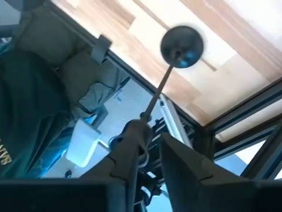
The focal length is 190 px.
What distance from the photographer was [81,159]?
70.7 centimetres

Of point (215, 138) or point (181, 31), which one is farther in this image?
point (215, 138)

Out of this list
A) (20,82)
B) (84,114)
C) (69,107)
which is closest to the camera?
(20,82)

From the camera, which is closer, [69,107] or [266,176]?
[266,176]

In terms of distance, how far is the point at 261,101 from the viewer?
0.31m

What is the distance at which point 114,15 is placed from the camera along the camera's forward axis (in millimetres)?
325

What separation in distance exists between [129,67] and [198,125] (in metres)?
0.18

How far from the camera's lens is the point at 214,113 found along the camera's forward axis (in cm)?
37.2

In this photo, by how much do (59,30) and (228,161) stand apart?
664 millimetres

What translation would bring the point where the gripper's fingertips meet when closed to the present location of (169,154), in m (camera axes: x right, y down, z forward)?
(0.008, 0.003, -0.023)

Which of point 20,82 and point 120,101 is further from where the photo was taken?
point 120,101

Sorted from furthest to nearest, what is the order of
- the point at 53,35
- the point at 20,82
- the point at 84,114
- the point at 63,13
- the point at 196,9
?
the point at 84,114 > the point at 53,35 > the point at 20,82 > the point at 63,13 > the point at 196,9

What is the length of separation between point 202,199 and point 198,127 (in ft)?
1.16

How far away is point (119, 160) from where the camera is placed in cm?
7.0

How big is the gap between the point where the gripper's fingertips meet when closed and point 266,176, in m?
0.18

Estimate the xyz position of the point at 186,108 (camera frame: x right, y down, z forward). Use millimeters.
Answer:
(90, 5, 387)

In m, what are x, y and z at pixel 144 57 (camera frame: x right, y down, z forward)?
(0.007, -0.090, 0.351)

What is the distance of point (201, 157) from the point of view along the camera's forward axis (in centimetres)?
7.5

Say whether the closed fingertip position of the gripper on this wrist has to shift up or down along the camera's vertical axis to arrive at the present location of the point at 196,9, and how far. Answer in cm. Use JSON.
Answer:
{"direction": "up", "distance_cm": 15.9}

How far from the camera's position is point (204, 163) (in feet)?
0.23

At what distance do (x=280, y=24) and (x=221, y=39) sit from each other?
0.07m

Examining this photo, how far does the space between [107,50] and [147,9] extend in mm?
106

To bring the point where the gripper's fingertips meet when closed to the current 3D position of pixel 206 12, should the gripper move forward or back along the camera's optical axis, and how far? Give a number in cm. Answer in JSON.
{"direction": "forward", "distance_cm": 17.0}

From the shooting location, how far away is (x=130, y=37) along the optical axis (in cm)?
33.9

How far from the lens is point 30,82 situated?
2.048ft

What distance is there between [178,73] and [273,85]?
145 mm

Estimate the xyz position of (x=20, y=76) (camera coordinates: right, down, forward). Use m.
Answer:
(-0.399, -0.098, 0.609)
